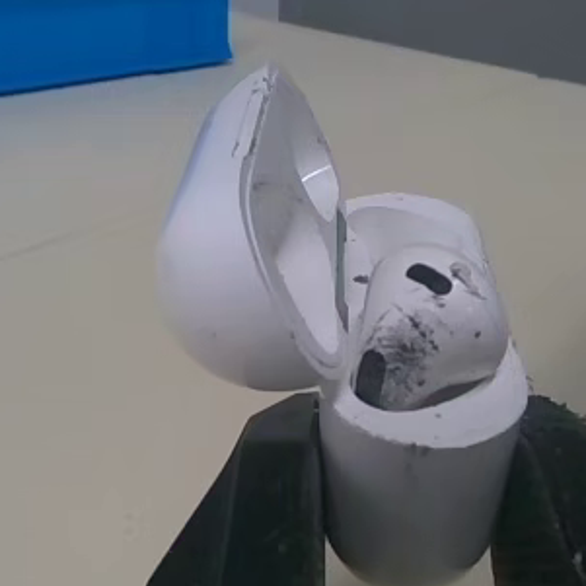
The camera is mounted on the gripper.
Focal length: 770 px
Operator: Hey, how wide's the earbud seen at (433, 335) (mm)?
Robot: 14 mm.
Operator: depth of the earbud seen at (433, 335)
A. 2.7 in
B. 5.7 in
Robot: A.
